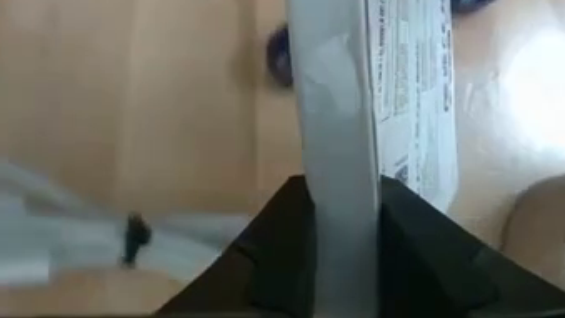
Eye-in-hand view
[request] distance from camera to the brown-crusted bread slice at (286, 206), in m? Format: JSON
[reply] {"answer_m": null}
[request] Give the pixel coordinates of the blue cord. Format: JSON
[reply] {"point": null}
[request] Along the viewing direction, how far away is the point at (387, 227), in m? Format: JSON
[reply] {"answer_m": 0.090}
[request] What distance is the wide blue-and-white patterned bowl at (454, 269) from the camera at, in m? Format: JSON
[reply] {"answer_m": null}
